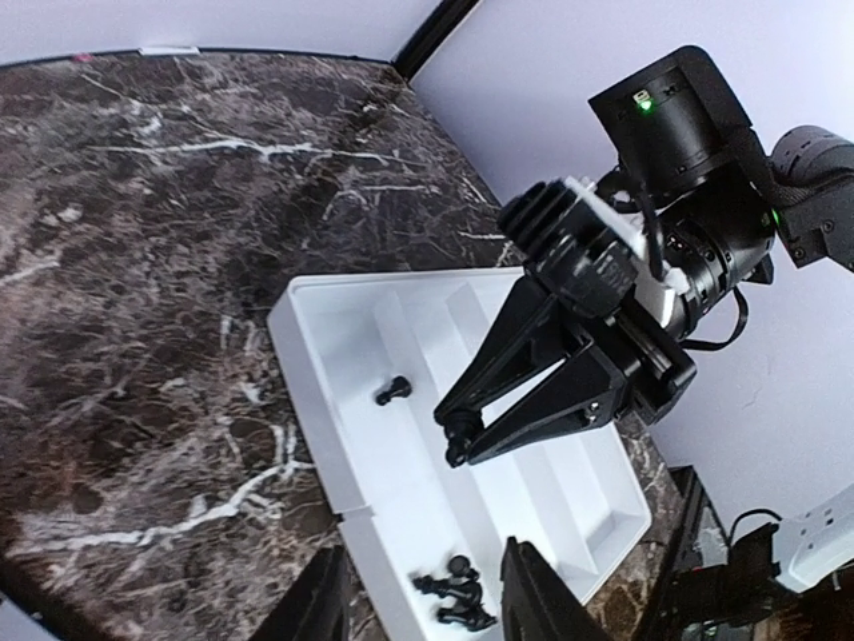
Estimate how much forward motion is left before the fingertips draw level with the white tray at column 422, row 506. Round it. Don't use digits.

fifteen centimetres

